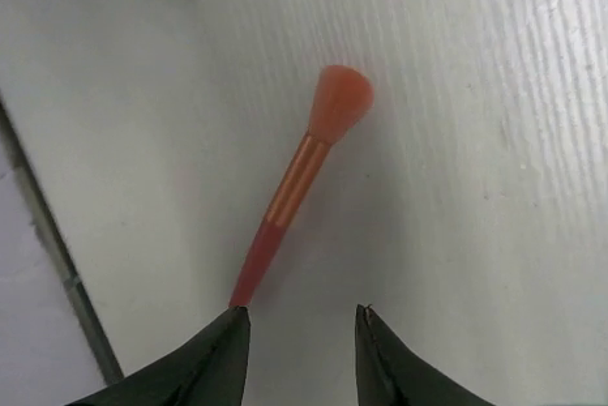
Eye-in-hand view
Question: Measured only along the gripper's pointing direction, how far away from the fingertips is the pink-orange brush, in mm?
Answer: 91

Question: left/right distance from the fingertips to the pink-orange brush
[mm]
Answer: 14 to the right

